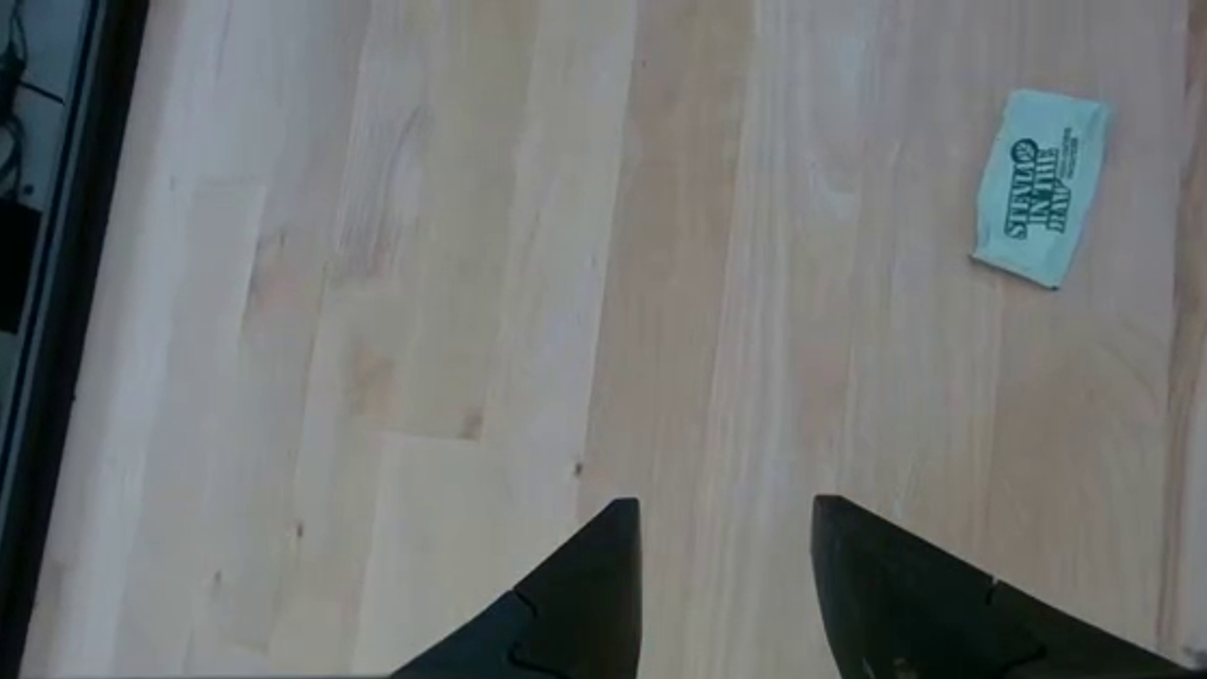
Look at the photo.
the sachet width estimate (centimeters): 3.4
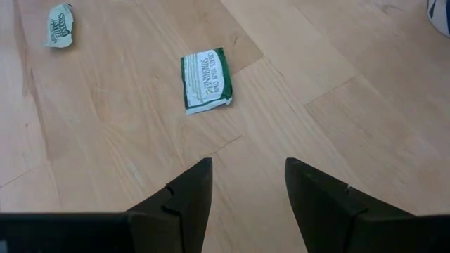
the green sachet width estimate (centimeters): 3.7
